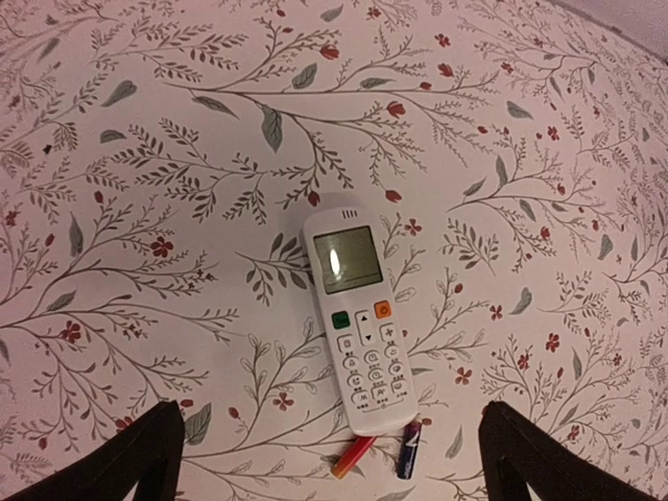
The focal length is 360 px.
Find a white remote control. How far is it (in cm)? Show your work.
Pixel: (365, 338)
Opposite edges: (326, 328), (395, 313)
Apparent span = sqrt((395 - 326)^2 + (328 - 313)^2) = 71 px
Physical span: about 4.3 cm
Distance = focal length * physical span / apparent span = 360 * 4.3 / 71 = 21.8 cm
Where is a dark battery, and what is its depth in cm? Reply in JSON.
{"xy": [413, 428], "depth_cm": 21.5}
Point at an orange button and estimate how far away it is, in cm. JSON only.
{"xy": [381, 307], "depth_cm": 21.1}
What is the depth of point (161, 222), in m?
0.220
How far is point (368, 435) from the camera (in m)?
0.198
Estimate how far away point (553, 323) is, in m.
0.256
